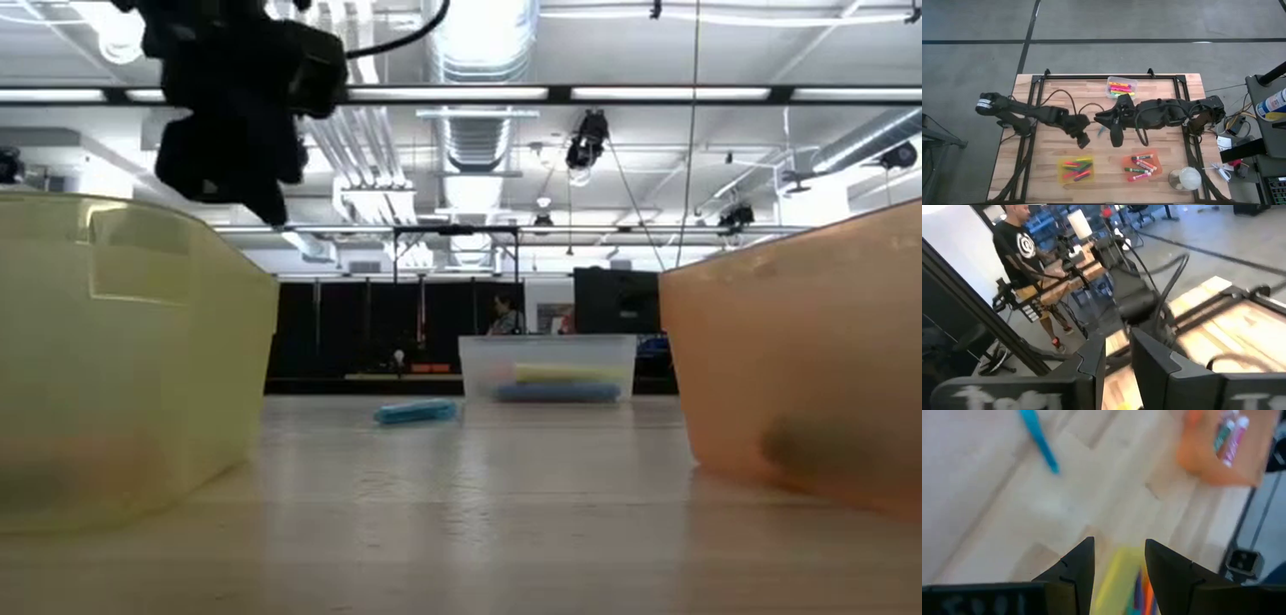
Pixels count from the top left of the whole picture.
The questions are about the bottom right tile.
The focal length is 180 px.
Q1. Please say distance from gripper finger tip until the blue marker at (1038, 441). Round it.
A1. roughly 0.16 m

